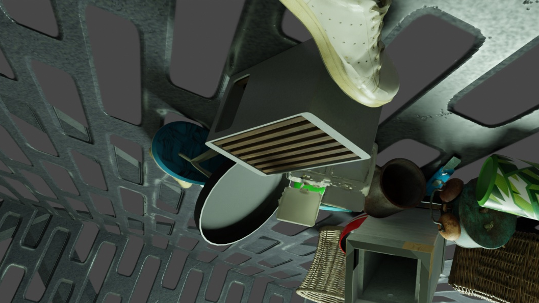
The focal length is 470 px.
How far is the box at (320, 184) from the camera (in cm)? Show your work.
Edges: (277, 208), (373, 175)
Actual size ≈ 16.4 cm
Apparent size = √((373 - 277)² + (208 - 175)²) = 102 px
Distance from the camera = focal length × actual size / apparent size = 470 × 16.4 / 102 = 75.6 cm
